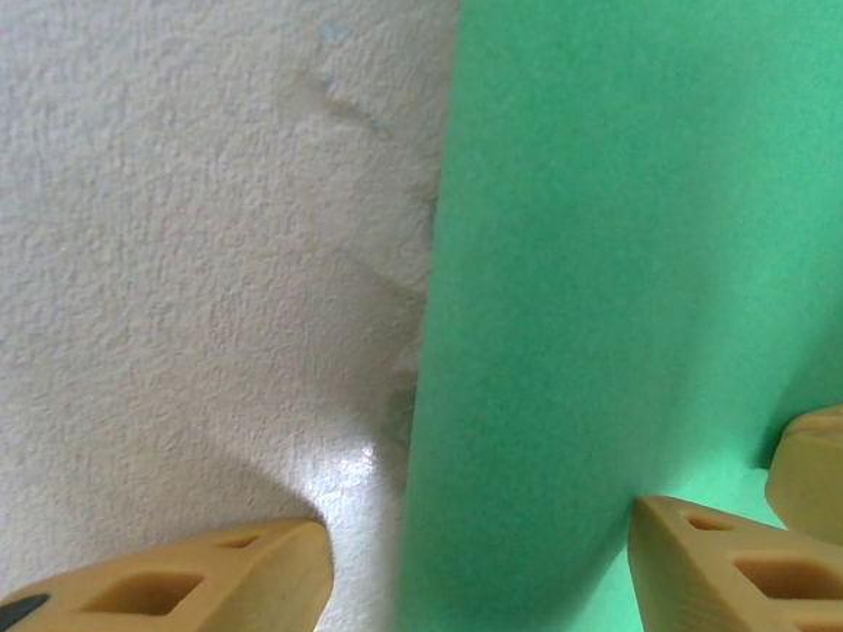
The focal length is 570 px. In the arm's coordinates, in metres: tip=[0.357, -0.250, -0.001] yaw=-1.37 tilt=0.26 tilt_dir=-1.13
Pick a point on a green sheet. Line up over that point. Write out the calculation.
Green sheet: pixel (685, 173)
Where the gripper would land: (463, 524)
Error right in the picture ≈ 0.032 m
Error up in the picture ≈ 0.056 m
Picture right, in the arm's axes = (cos(yaw), sin(yaw)) = (cos(-1.37), sin(-1.37)) = (0.199, -0.980)
Picture up, in the arm's axes = (-sin(yaw), cos(yaw)) = (0.980, 0.199)
Move = error right × picture right + error up × picture up = 0.032 × (0.199, -0.980) + 0.056 × (0.980, 0.199) = (0.061, -0.020) m
New position = tip + move = (0.357, -0.250) + (0.061, -0.020) = (0.418, -0.270) m
Distance to move = √(0.061² + (-0.020)²) = 0.064 m
Lined up to begin with (within 0.02 m)? 0.064 ≥ 0.02, so no
